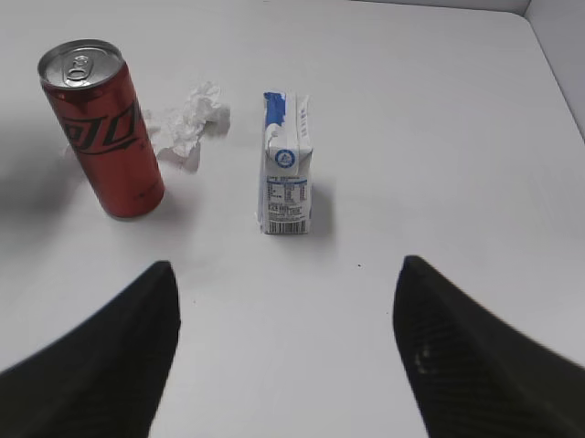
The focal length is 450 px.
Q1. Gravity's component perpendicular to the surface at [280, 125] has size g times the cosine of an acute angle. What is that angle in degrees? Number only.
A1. 14

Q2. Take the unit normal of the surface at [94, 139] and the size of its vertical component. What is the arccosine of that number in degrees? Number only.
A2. 89

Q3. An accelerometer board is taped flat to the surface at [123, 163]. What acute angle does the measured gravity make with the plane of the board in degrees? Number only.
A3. 1

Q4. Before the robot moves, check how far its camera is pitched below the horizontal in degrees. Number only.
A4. 53

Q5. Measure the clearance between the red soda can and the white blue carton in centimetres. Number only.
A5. 8.8

